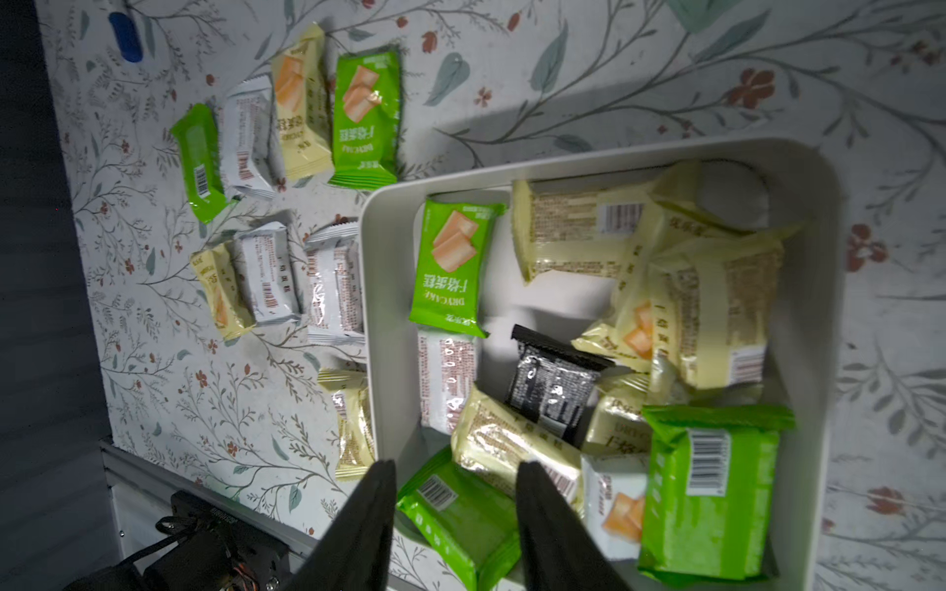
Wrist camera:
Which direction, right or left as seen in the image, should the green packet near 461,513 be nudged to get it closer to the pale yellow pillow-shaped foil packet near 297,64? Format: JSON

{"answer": "left"}

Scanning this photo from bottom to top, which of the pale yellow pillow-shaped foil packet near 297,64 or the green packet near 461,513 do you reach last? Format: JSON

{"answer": "the pale yellow pillow-shaped foil packet"}

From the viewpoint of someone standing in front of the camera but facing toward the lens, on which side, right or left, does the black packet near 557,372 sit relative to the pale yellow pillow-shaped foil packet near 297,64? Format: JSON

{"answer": "left"}

